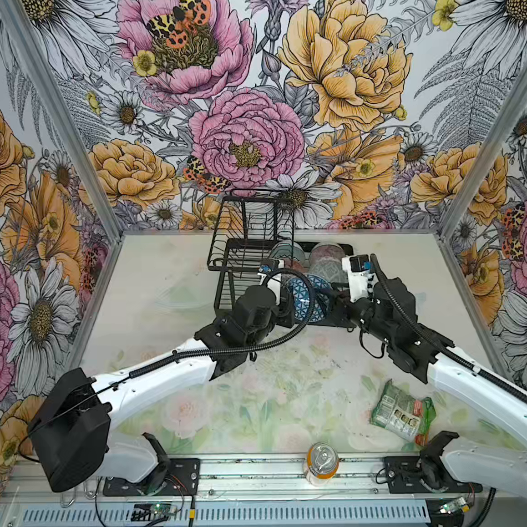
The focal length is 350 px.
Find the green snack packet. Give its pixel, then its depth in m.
(409, 417), 0.805 m
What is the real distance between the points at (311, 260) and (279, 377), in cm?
37.7
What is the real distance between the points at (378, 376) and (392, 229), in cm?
59.8
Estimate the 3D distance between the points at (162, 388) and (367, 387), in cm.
57.8
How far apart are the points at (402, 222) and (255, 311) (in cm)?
88.9
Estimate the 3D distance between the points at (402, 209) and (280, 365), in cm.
70.3
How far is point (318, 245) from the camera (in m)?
1.081
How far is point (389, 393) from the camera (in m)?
0.846
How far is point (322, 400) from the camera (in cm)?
86.6
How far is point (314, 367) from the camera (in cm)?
92.2
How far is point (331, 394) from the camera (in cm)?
87.3
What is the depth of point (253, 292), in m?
0.604
